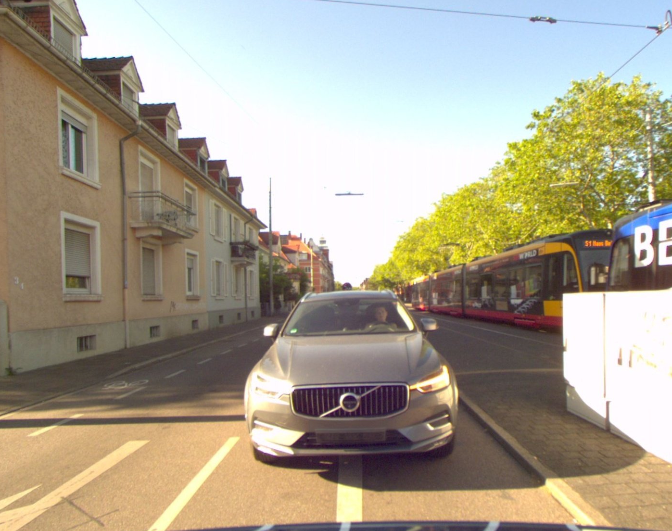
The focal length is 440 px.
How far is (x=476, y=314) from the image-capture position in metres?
23.0

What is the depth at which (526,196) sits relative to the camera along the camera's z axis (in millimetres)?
33200

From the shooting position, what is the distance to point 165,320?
1698 cm

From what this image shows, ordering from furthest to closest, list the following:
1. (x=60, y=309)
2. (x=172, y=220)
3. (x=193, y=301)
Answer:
(x=193, y=301), (x=172, y=220), (x=60, y=309)

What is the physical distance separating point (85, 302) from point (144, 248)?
14.6 ft

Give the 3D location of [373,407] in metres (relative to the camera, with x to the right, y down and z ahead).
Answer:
(0.29, 1.10, 3.29)

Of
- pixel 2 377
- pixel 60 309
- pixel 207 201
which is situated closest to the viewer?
pixel 2 377

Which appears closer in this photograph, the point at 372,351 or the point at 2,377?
the point at 372,351

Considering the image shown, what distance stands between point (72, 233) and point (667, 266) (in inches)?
566

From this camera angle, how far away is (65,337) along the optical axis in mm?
11149

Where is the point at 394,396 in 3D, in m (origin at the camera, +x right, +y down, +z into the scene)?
(0.46, 1.04, 3.37)

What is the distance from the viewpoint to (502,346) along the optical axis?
12.7 m

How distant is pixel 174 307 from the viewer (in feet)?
59.3

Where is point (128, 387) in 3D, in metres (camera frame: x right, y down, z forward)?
(-4.30, 2.56, 9.01)

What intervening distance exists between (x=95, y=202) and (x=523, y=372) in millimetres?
12123

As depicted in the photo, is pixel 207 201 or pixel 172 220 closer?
pixel 172 220

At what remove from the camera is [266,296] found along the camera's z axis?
129 feet

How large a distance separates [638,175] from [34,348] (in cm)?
3683

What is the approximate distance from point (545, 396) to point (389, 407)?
4235 millimetres

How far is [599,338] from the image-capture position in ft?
14.3

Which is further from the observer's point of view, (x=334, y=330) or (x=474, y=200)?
(x=474, y=200)

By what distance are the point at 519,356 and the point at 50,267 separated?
11609 millimetres

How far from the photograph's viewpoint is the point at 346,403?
135 inches
